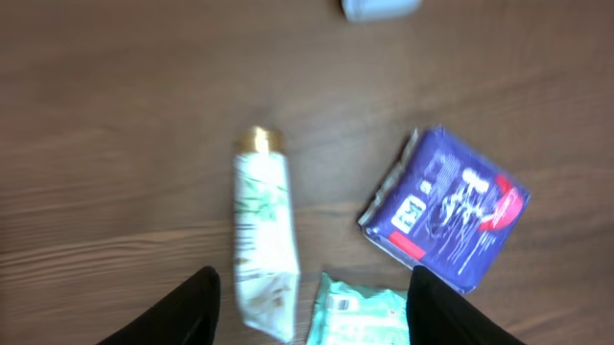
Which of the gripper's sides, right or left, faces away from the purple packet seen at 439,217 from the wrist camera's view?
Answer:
left
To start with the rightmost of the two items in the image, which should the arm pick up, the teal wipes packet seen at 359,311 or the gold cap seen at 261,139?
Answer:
the teal wipes packet
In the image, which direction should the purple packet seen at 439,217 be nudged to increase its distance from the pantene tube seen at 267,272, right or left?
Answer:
right
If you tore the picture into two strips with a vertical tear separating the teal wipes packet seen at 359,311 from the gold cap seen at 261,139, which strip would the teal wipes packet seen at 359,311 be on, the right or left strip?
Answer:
right
